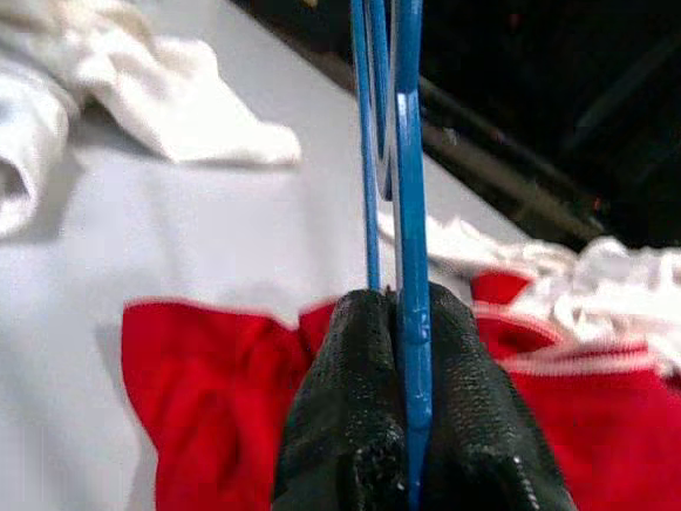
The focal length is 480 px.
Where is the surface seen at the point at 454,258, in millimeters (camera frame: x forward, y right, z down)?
(389, 94, 3)

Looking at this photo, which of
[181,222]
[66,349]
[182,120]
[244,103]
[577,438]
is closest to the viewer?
[577,438]

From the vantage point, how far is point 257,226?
0.287 meters

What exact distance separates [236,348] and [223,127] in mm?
218

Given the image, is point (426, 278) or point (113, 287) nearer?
point (426, 278)

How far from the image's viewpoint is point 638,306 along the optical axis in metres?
0.233

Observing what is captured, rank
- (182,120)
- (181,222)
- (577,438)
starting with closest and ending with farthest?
(577,438)
(181,222)
(182,120)

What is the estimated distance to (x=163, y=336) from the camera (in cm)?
16.9

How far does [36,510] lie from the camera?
0.125 meters

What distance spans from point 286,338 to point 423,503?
119 millimetres

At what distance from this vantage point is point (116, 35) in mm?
270

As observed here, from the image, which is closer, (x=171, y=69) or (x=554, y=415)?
(x=554, y=415)

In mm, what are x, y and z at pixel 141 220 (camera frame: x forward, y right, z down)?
(232, -98, -17)

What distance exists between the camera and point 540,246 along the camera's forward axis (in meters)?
0.405

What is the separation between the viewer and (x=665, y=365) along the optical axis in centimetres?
21.8

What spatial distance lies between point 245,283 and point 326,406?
0.604 ft

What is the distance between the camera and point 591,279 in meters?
0.282

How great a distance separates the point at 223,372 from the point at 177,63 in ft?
0.891

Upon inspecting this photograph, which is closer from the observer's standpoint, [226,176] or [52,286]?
[52,286]

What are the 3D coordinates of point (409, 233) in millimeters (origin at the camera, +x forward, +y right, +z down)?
(66, 10, -3)

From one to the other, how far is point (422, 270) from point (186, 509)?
0.104 metres

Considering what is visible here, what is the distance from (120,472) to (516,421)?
0.129 m

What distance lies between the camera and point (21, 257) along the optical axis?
0.178 m
